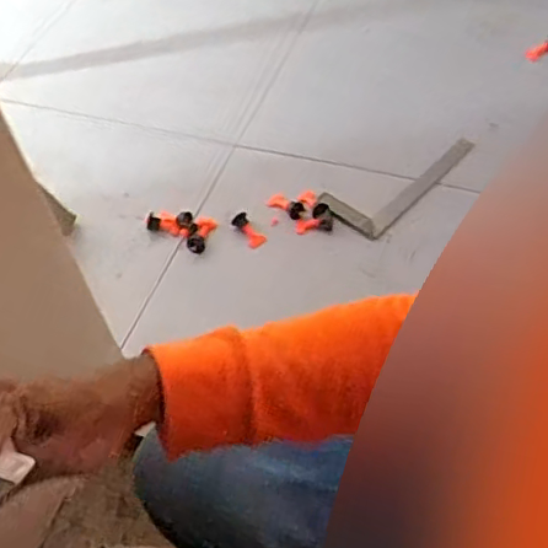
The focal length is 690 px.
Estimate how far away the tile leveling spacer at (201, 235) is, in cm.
124.2
